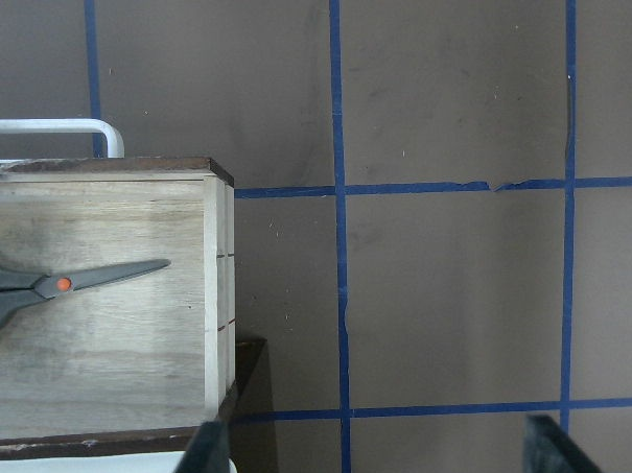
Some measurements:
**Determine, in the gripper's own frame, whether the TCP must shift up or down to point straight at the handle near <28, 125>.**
Shift up.

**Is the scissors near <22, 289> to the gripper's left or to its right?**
Easy: left.

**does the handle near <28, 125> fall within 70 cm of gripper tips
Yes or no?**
Yes

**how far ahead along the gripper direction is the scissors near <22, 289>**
I'd say 21.5 cm.

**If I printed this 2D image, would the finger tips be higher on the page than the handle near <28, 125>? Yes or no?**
No.

